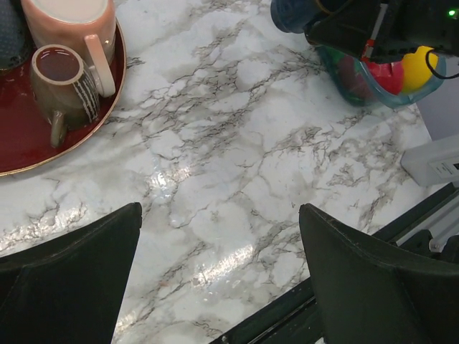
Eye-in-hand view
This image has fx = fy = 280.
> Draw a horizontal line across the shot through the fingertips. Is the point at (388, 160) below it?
No.
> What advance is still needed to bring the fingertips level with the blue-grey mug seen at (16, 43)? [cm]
Still 21.6 centimetres.
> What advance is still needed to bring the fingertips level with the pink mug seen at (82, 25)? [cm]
Still 20.6 centimetres.
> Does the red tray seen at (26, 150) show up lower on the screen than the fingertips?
No.
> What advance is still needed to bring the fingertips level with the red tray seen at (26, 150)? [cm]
Still 13.7 centimetres.
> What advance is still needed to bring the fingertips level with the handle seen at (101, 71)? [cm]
Still 20.0 centimetres.
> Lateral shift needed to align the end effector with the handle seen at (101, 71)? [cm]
Maybe 13.5 centimetres to the left.
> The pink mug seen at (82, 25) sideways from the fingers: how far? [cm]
Maybe 14.0 centimetres to the left.
